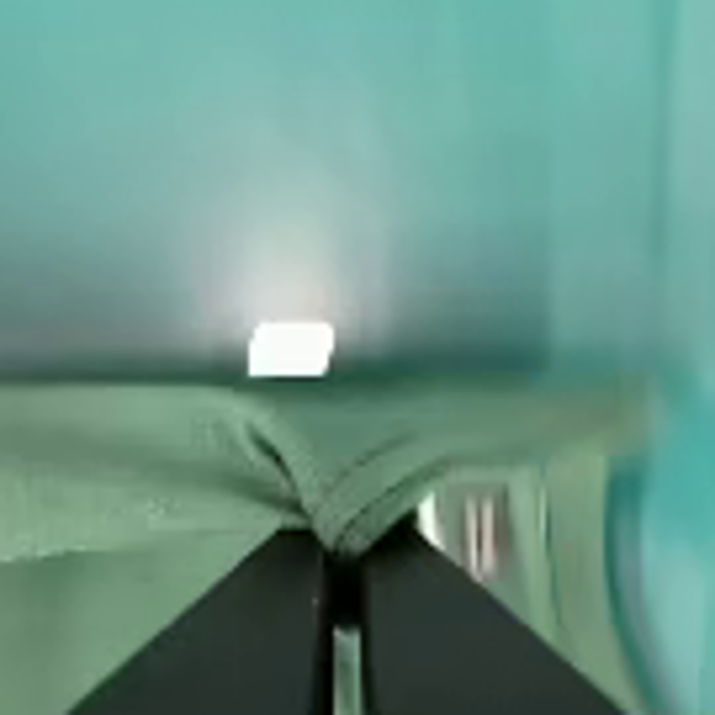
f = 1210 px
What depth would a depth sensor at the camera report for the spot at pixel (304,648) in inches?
4.9
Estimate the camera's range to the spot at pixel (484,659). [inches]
4.6
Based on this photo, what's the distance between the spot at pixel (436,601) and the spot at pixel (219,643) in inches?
1.0
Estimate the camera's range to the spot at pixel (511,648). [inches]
4.7
